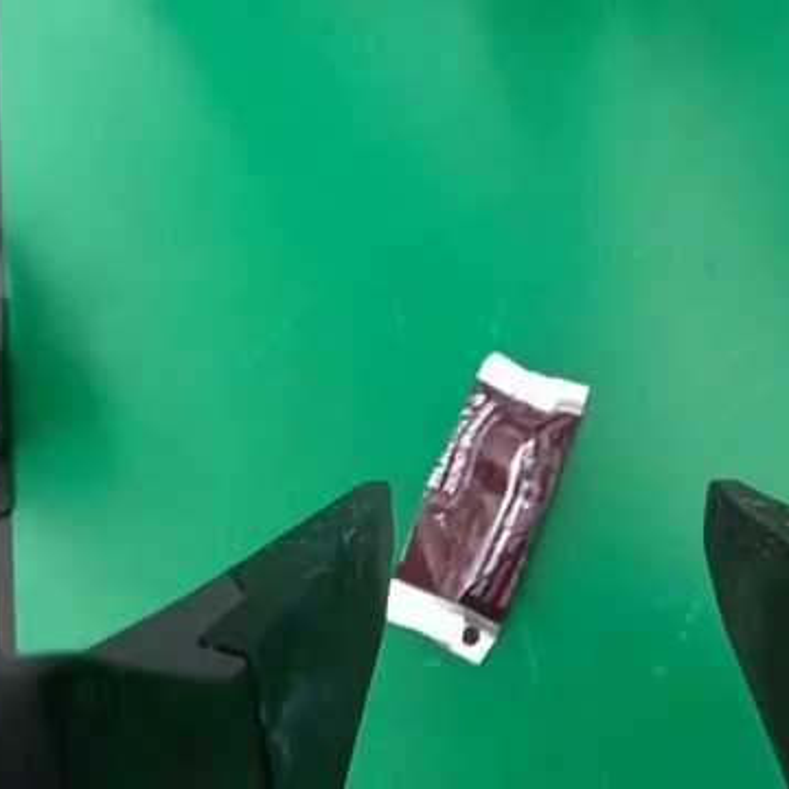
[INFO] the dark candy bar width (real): 3 centimeters.
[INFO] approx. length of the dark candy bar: 8 centimeters.
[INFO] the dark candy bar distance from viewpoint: 19 centimeters.
